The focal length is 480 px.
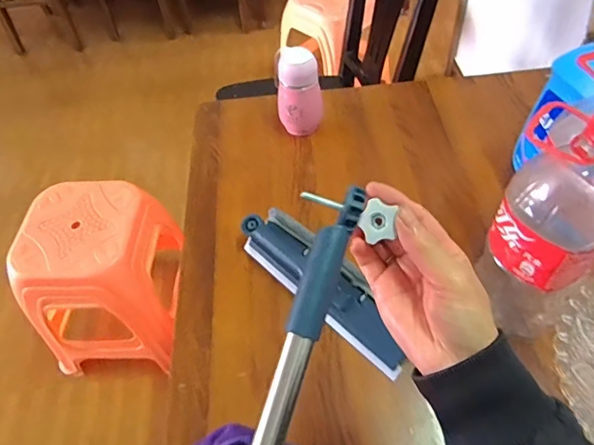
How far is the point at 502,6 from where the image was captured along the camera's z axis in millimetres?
1712

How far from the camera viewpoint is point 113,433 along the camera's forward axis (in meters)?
1.371

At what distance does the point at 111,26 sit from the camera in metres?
2.568

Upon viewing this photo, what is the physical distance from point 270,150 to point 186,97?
1.603 metres

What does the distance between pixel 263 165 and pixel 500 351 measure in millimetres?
575

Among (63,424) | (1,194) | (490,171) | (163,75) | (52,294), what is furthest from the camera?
(163,75)

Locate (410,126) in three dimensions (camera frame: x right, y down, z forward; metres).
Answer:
(0.206, -0.177, 0.869)

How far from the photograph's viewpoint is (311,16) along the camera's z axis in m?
1.721

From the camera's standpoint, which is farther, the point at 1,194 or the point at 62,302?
the point at 1,194

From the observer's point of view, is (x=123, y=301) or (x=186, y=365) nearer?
(x=186, y=365)

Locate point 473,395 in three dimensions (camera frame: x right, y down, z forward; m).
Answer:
(0.113, 0.110, 0.325)

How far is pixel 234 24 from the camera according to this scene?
254.8cm

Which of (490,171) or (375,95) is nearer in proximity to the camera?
(490,171)

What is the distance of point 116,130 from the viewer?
86.24 inches

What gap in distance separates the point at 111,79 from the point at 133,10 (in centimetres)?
45.0

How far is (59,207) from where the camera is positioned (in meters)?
1.178

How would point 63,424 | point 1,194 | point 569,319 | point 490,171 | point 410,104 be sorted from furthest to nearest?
point 1,194, point 63,424, point 410,104, point 490,171, point 569,319

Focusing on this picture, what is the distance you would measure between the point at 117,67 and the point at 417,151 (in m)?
2.044

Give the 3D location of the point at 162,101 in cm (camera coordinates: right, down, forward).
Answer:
(-64.0, -58.0, 224.1)

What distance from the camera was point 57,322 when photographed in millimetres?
1372

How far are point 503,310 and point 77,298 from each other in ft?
2.975

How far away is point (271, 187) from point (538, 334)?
1.423ft

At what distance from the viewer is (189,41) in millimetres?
2447
